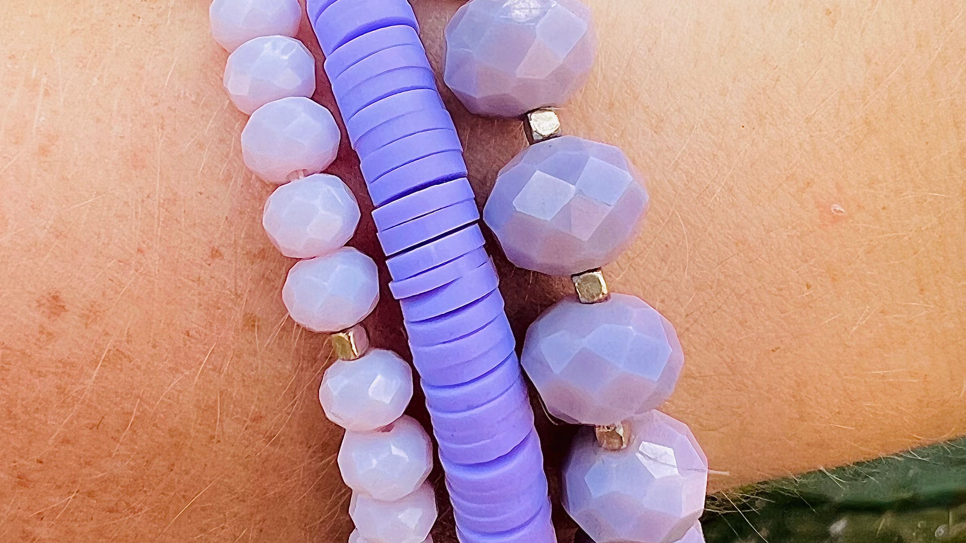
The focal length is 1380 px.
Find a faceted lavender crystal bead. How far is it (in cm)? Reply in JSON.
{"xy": [564, 206], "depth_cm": 9.9}
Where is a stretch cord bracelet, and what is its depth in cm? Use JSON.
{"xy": [556, 221], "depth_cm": 10.0}
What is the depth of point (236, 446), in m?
0.105
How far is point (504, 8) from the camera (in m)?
0.102
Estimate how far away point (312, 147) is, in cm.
10.4
